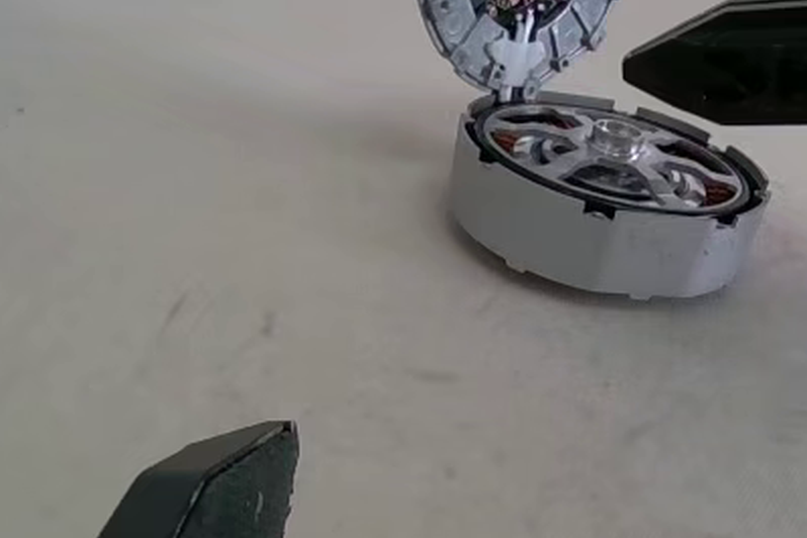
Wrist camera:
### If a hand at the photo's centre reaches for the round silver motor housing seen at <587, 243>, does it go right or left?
right

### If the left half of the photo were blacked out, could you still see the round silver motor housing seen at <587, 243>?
yes

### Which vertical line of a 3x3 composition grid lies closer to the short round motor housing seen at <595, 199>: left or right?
right

